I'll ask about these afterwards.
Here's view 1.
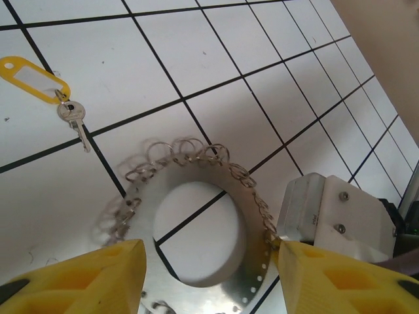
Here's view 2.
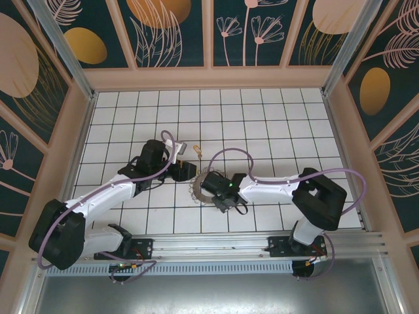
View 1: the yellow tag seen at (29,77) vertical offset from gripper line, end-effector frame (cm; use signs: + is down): -4.2
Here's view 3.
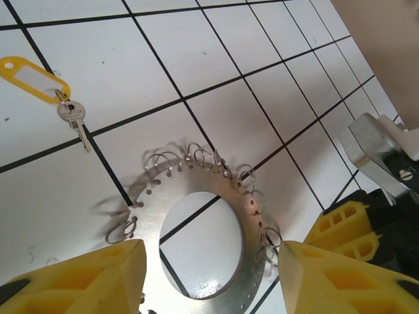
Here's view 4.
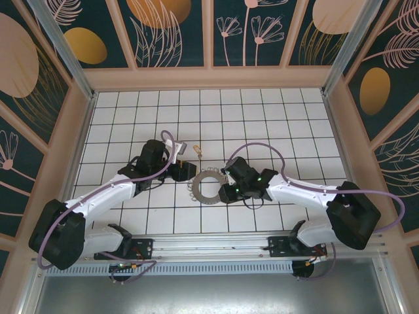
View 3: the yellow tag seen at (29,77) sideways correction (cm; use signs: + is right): -13.5
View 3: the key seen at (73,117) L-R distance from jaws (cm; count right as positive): -10.5
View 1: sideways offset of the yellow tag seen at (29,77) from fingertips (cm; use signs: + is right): -13.5
